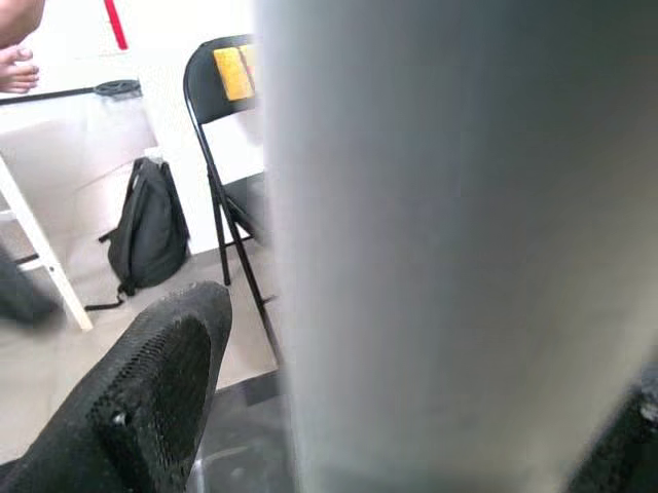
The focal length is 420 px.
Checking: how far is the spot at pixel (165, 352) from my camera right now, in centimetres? Approximately 6.9cm.
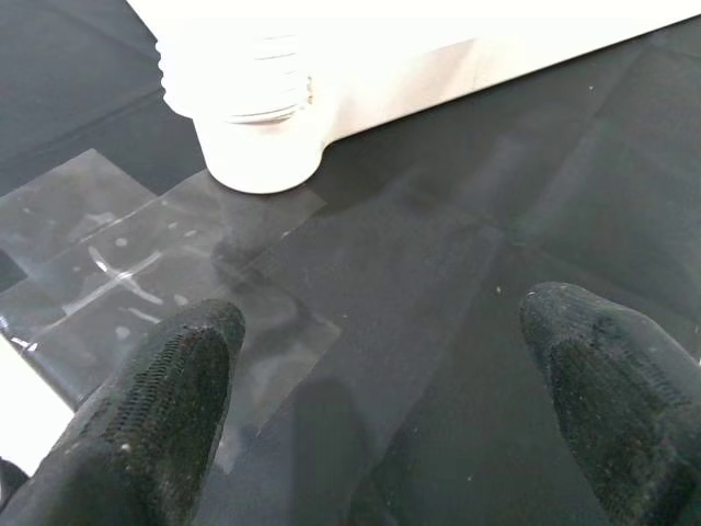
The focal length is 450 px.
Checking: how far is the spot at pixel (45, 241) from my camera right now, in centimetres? Approximately 19.2cm.
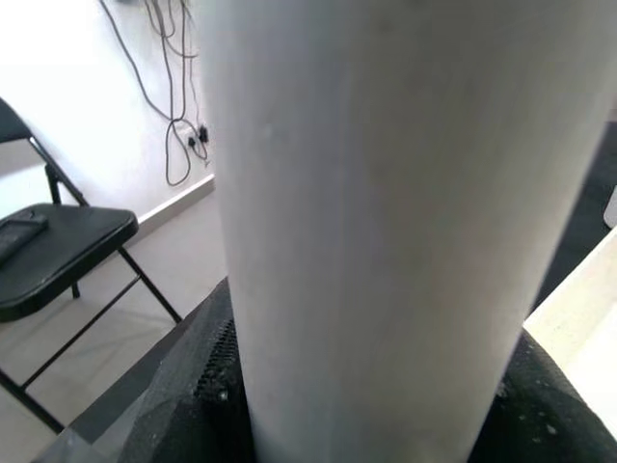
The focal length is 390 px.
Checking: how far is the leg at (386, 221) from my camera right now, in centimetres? Approximately 4.9cm.
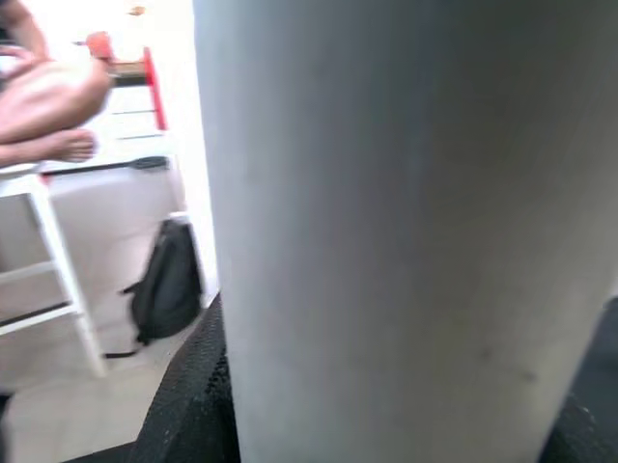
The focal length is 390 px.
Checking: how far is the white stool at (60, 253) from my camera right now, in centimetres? Approximately 95.0cm.
